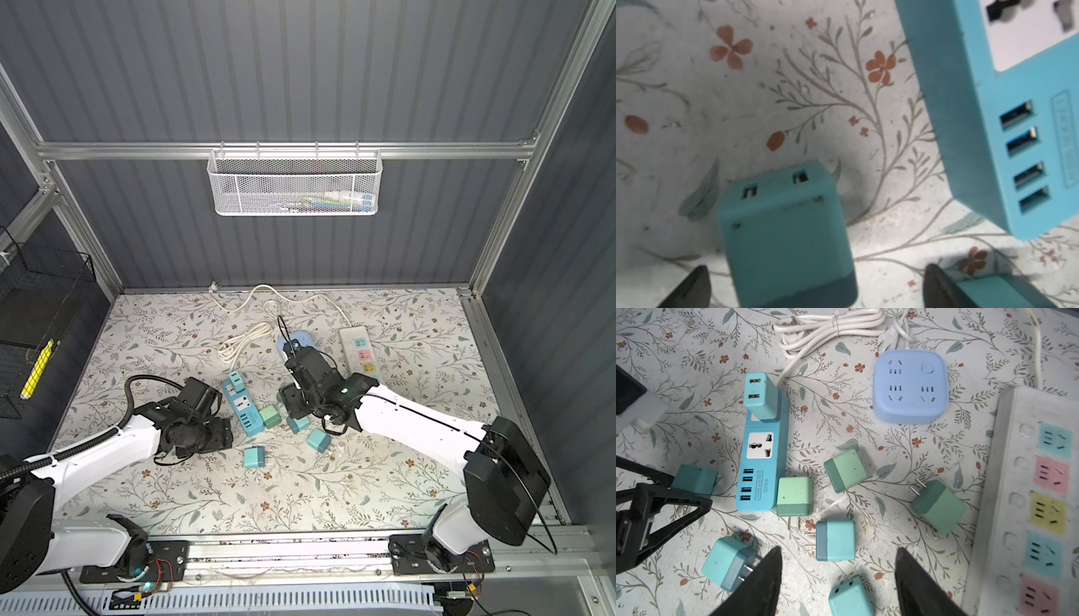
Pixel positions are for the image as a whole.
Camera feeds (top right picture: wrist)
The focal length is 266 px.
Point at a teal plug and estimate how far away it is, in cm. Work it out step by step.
Position in the image: (785, 252)
Edge pixels: (729, 265), (846, 232)
Apparent span = sqrt((846 - 729)^2 + (265 - 232)^2) = 122 px
Real span: about 3.9 cm
Distance = focal length * real span / apparent span = 266 * 3.9 / 122 = 8.5 cm
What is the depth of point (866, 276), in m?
0.125
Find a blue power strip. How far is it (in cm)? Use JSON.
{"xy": [1010, 56], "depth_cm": 8.2}
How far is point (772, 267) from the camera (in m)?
0.087
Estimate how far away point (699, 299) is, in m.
0.086
